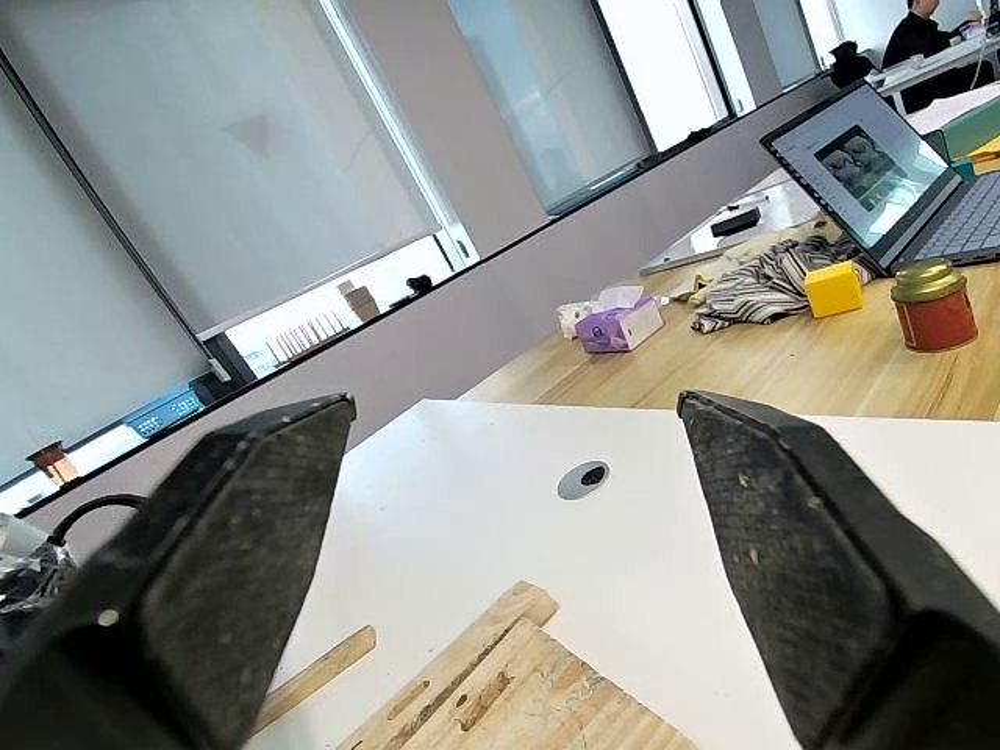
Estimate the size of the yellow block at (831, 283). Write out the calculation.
True size ~ 5.2 cm
Opposite edges: (827, 268), (840, 311)
Size in the image = sqrt((840 - 827)**2 + (311 - 268)**2) = 45 px
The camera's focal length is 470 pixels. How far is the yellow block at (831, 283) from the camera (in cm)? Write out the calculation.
Depth = focal length * true size / size in the image = 470 * 5.2 / 45 = 54.3 cm
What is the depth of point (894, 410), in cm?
37.3
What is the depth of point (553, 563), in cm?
39.6
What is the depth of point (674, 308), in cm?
86.8
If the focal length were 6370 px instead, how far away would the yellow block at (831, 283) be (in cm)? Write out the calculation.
Depth = focal length * true size / size in the image = 6370 * 5.2 / 45 = 736.1 cm
